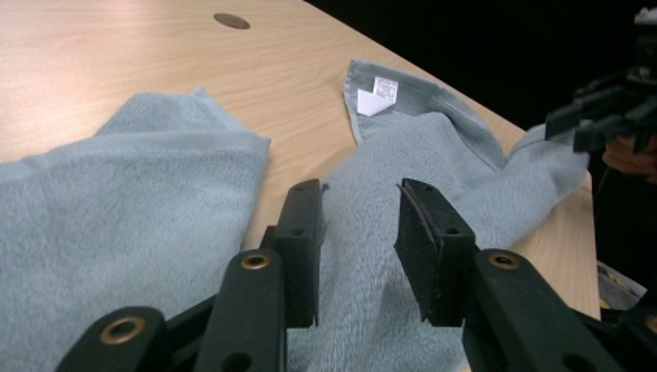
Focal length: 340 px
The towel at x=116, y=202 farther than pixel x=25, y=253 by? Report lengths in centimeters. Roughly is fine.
3 cm
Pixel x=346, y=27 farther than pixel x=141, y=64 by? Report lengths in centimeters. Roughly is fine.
31 cm
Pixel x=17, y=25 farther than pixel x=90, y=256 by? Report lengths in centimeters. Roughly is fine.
12 cm
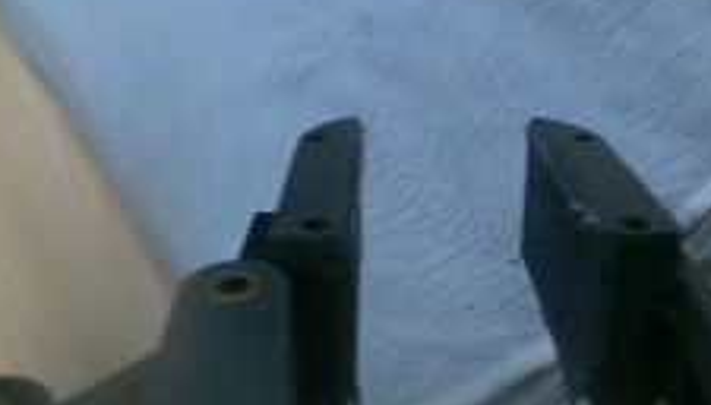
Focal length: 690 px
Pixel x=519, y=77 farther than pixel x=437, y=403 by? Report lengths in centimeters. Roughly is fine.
6 cm
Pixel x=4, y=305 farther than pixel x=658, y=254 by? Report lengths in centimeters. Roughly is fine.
17 cm
